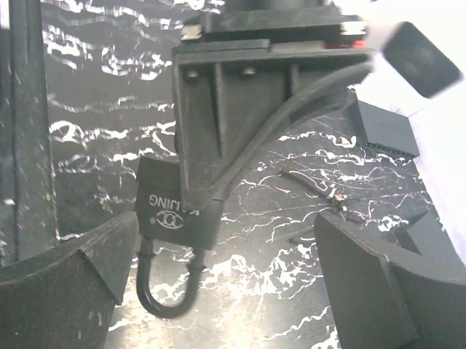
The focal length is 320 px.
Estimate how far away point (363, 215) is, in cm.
55.1
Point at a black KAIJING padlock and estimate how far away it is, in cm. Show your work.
Location: (183, 228)
Endpoints: (155, 315), (180, 192)
Size in the image = sqrt((180 - 155)**2 + (315 - 192)**2) = 126 px
True size ~ 7.6 cm
Distance from the camera = focal length * true size / size in the image = 320 * 7.6 / 126 = 19.3 cm
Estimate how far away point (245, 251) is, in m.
0.422
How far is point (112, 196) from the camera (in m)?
0.374
